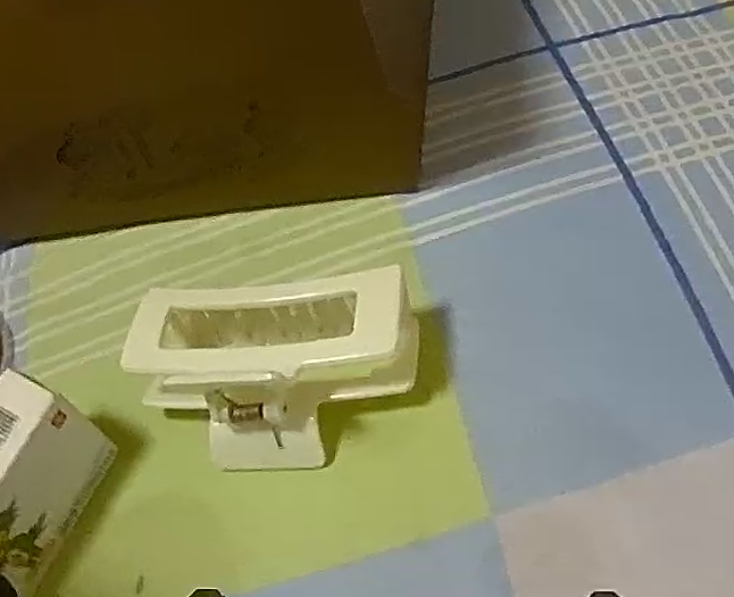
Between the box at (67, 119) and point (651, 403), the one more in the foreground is point (651, 403).
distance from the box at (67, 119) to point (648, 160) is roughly 0.194 m
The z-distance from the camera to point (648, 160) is 0.272 m.
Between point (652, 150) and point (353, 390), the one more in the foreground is point (353, 390).
